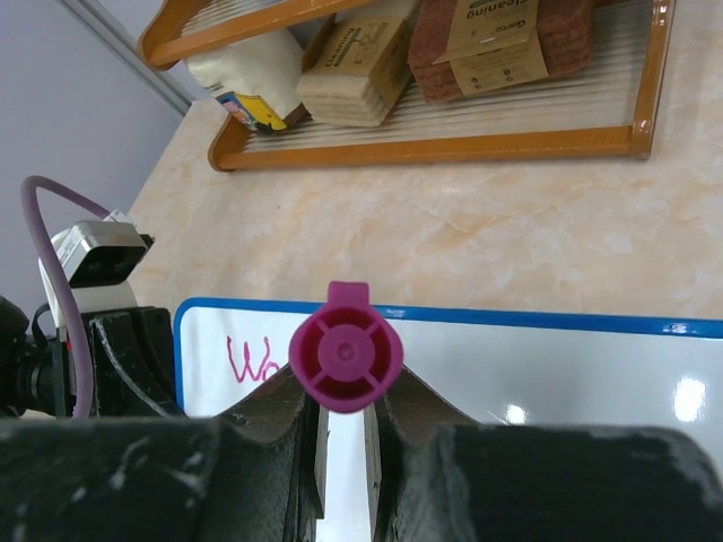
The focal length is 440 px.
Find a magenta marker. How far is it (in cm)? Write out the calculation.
Location: (345, 352)
Edges: (297, 375), (386, 322)
Size in pixels = sqrt((386 - 297)**2 + (375 - 322)**2) = 104 px
True size ~ 1.7 cm
Distance from the camera = focal length * true size / size in pixels = 440 * 1.7 / 104 = 7.2 cm
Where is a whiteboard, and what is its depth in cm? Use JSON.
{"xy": [508, 367], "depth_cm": 17.3}
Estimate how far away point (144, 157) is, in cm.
76.8
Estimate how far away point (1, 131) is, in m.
0.603
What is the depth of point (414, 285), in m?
0.373
